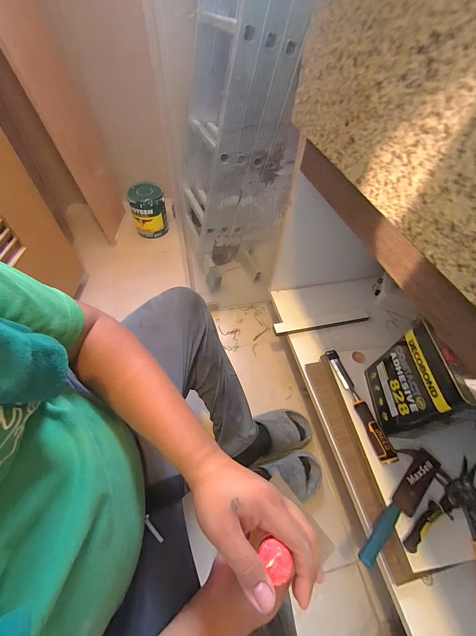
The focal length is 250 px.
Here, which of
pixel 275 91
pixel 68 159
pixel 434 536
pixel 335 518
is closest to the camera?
pixel 434 536

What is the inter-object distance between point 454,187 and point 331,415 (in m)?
0.55

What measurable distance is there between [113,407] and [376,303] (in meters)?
0.85

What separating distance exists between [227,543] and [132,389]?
178mm

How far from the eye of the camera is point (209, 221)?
996 mm

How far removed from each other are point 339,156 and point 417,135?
0.14 metres

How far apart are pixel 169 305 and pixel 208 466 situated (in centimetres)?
34.0

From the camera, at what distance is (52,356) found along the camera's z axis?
20.5 centimetres

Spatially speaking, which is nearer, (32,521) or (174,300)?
(32,521)

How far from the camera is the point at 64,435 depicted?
24.5cm

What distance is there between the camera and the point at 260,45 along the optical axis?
650mm

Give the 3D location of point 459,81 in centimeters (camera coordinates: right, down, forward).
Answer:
(19.3, -20.7, 22.2)

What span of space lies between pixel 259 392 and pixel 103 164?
148.4 centimetres

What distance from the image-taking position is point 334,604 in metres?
0.58

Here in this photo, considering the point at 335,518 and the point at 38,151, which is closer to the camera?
the point at 335,518

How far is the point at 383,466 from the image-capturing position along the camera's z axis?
555 millimetres

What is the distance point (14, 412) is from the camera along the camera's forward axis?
0.19m

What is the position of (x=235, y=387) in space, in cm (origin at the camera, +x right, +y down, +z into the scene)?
(-0.8, 18.1, 65.7)

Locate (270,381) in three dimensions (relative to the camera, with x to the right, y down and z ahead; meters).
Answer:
(0.106, 0.215, 0.857)

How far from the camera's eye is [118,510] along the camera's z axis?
25.7 cm

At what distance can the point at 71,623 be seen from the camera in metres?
0.20

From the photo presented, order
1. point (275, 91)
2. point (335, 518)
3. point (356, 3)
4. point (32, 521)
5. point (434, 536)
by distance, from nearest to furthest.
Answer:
point (32, 521), point (356, 3), point (434, 536), point (335, 518), point (275, 91)

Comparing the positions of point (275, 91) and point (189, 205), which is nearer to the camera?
point (275, 91)
